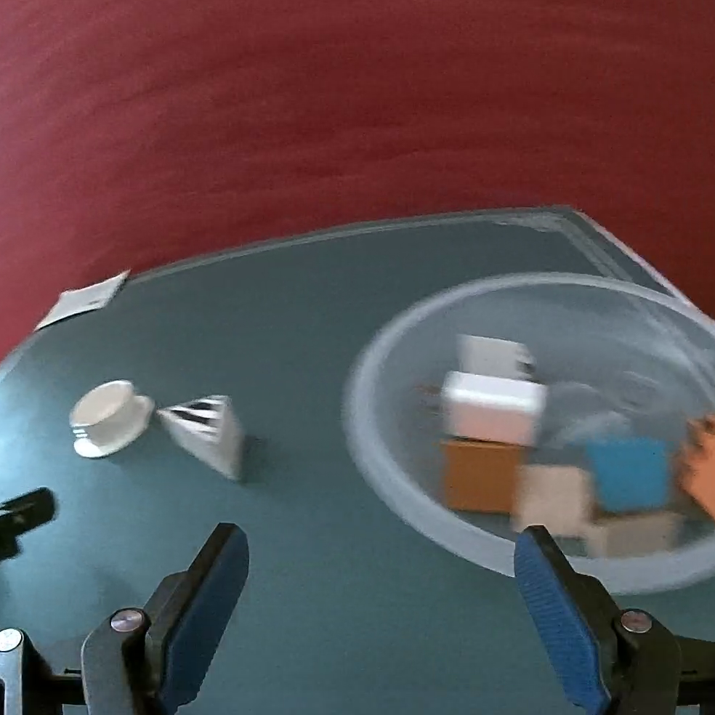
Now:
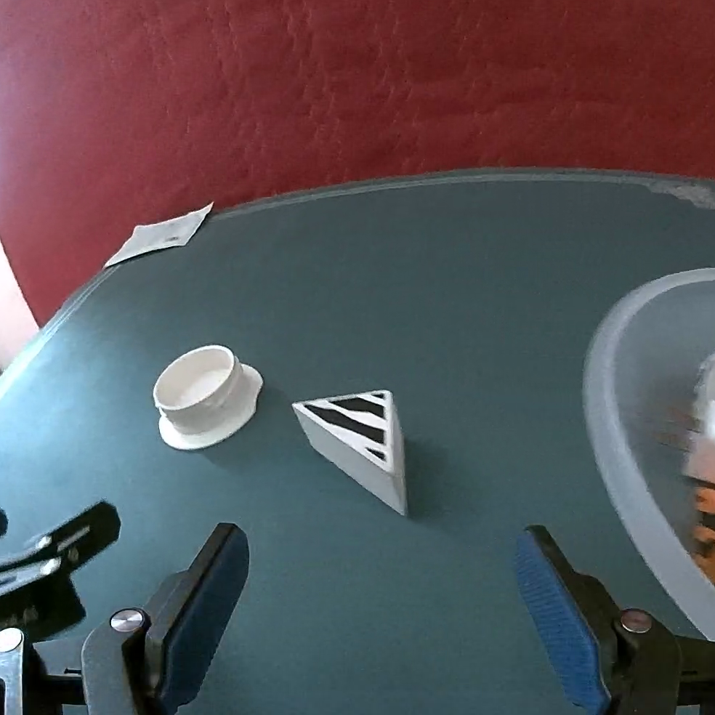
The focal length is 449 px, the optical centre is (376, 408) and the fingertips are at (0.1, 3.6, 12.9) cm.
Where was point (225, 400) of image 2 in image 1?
[123, 418]
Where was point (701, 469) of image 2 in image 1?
[457, 428]
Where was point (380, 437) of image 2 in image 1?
[213, 424]
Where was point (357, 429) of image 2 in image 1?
[197, 420]
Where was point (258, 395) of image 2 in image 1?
[148, 415]
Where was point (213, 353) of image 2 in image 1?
[118, 386]
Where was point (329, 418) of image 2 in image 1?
[181, 416]
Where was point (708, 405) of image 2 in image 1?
[452, 375]
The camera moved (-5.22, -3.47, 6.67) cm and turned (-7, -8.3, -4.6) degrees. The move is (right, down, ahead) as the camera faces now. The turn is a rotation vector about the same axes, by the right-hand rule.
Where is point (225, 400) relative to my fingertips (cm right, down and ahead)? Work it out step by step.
In image 1: (123, 418)
Lens distortion: large, but it has little effect on this depth
Corrected for the turn = (123, 418) rotated by (7, 8.3, 4.6) degrees = (203, 347)
Parallax in y = 347 - 400 = -53 px
Pixels from centre = 347 - 408 = -61 px
Depth = (focal length * move down - pixels from centre * move ahead) / parallax = (449 * (-3.47) - (-61) * 6.67) / (-53) = (-1558.03 - (-406.87)) / (-53) = -1151.16 / (-53) = 21.7 cm
Right of the camera ≈ -7.6 cm
Down from the camera ≈ -0.4 cm
Offset = (right, down, depth) - fingertips = (-7.6, -0.4, 21.7) - (0.1, 3.6, 12.9) = (-7.7, -4.0, 8.8) cm
Between the fingers? no
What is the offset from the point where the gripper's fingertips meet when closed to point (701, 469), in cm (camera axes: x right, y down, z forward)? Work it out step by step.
In image 1: (457, 428)
Lens distortion: too large to triangulate
Depth by eye ≈ 13.7 cm
Right of the camera ≈ 12.4 cm
Down from the camera ≈ 2.3 cm
Offset = (right, down, depth) - fingertips = (12.4, 2.3, 13.7) - (0.1, 3.6, 12.9) = (12.3, -1.3, 0.8) cm
Between the fingers? no
